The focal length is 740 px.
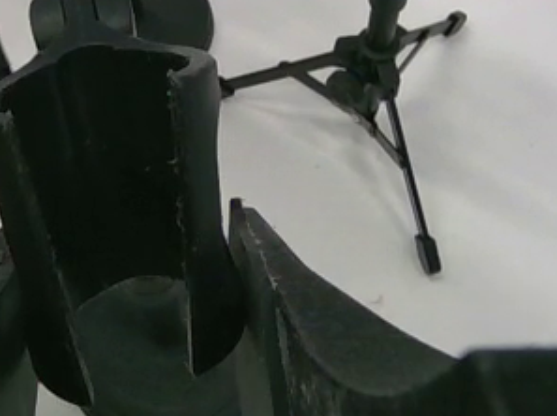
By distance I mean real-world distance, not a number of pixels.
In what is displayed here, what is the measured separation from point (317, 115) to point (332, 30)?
0.225 feet

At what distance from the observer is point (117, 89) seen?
0.110 m

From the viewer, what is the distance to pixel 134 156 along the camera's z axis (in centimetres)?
11.4

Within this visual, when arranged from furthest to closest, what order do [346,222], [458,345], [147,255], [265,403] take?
[346,222]
[458,345]
[147,255]
[265,403]

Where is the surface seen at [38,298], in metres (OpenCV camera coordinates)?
(-0.035, 0.013, 0.106)

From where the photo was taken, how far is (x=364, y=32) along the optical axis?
1.297ft

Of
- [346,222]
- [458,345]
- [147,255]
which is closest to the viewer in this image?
[147,255]

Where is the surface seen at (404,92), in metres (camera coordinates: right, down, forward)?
(0.080, -0.075, 0.488)

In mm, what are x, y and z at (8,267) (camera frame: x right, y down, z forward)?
(-41, 9, 108)

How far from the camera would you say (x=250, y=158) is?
0.468 metres

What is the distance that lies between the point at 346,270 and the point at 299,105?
114 mm

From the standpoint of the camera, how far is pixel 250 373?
0.353ft

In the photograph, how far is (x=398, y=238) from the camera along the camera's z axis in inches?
17.63

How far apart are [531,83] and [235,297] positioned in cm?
42.6

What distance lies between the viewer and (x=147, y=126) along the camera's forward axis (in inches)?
4.39

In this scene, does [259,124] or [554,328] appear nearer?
[554,328]

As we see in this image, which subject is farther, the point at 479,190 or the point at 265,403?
the point at 479,190

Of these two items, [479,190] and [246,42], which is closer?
[479,190]

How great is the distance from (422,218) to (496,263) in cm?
5.0

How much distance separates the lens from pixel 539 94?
48.8 centimetres

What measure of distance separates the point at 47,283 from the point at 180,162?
2.8cm

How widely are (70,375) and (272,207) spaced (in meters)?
0.345

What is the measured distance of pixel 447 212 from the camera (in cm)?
45.5
